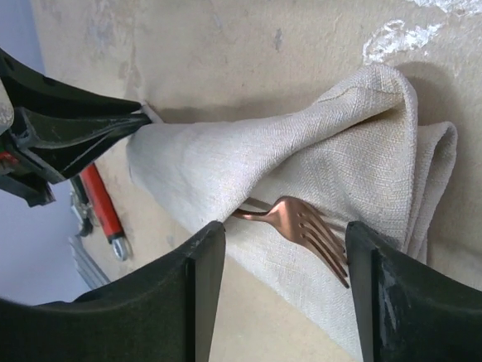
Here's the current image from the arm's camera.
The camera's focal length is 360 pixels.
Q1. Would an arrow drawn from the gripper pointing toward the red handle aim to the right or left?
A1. left

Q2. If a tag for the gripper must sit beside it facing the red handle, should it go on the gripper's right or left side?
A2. left

